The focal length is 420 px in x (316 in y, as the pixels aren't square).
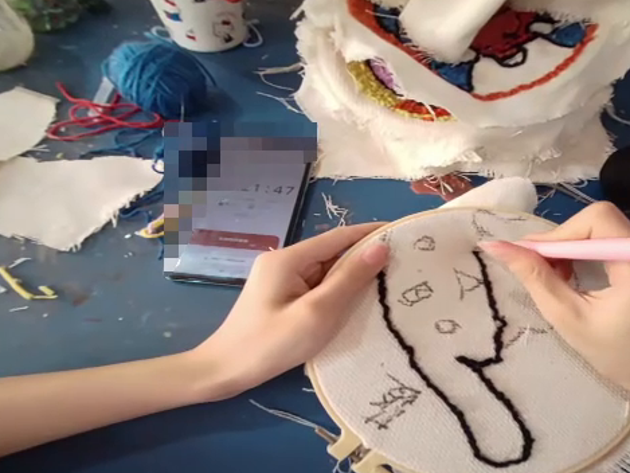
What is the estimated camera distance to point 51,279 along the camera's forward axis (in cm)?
30.1

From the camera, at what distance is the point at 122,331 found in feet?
0.89

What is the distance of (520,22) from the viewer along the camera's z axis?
30.9cm

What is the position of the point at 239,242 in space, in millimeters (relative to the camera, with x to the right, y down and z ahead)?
(-48, 7, 294)

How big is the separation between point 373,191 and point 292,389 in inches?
7.48

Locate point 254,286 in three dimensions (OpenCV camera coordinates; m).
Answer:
(-0.029, 0.034, 0.213)

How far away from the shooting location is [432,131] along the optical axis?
11.39 inches

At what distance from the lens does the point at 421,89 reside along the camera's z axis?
0.904 feet

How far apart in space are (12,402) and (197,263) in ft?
0.43

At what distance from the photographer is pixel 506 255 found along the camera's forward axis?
19.7cm

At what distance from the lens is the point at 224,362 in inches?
7.85

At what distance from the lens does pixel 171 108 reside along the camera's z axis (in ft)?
1.16

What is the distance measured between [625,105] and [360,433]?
1.364ft

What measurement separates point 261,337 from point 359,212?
0.497ft

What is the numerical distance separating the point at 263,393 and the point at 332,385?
0.05 meters

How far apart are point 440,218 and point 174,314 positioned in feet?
0.59

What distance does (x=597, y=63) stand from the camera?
0.29m

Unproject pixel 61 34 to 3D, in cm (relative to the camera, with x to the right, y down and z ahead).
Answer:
(-22.8, -24.0, 46.6)
